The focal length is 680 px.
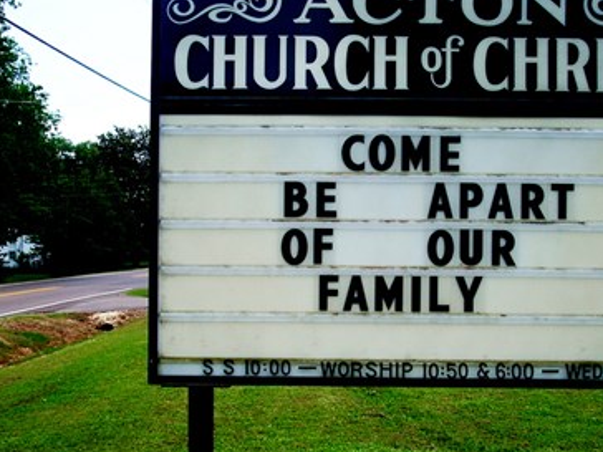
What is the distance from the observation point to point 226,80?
4636mm

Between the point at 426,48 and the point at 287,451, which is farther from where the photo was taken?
the point at 287,451

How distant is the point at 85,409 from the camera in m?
8.98

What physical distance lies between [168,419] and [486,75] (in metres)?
5.71

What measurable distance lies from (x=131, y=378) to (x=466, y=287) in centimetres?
746

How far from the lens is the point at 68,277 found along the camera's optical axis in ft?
151

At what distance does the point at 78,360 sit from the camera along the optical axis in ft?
42.8

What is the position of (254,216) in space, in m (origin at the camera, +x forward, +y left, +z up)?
(4.58, 0.31, 0.07)

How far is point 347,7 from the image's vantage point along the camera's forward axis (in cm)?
461

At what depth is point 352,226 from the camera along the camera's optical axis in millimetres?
4533

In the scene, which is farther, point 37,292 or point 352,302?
point 37,292

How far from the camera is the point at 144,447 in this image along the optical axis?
7.16 meters

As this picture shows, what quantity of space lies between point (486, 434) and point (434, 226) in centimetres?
381

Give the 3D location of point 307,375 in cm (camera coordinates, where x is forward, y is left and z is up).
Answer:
(446, -4, -98)

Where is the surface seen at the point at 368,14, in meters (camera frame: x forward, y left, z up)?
(4.61, -0.46, 1.43)

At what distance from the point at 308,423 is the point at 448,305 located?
3981 mm

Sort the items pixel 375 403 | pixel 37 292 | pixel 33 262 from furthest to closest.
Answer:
1. pixel 33 262
2. pixel 37 292
3. pixel 375 403

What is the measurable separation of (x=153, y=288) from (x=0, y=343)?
1359cm

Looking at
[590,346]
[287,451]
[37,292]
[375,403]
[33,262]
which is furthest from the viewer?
[33,262]

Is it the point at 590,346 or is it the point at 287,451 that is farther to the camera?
the point at 287,451

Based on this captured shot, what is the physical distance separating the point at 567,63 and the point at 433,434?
448 cm

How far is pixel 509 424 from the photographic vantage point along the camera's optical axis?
7630 mm

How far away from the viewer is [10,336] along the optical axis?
17157mm
